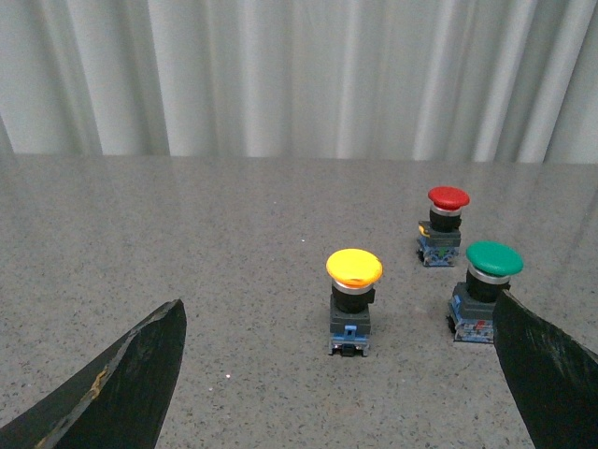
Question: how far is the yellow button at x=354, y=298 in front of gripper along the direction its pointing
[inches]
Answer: 4.8 inches ahead.

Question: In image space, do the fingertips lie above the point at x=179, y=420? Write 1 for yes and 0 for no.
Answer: 1.

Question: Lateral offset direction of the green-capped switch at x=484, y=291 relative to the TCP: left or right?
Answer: The answer is right.

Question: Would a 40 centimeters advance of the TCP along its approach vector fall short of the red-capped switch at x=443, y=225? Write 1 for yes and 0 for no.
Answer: 0

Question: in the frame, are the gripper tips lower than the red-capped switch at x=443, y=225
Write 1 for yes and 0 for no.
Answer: 1.

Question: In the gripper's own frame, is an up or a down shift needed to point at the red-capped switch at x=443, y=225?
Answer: Go down.

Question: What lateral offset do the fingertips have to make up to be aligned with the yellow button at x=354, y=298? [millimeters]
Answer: Should be 30 millimeters to the right.

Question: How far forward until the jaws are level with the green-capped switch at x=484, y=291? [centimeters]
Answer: Around 13.5 centimeters forward.

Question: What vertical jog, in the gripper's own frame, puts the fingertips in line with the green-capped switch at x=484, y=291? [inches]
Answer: The gripper should go 4.1 inches down.

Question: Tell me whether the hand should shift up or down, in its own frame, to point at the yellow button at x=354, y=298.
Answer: Move down.

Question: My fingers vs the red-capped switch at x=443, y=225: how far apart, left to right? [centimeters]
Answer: 13.2 centimeters to the right or so.

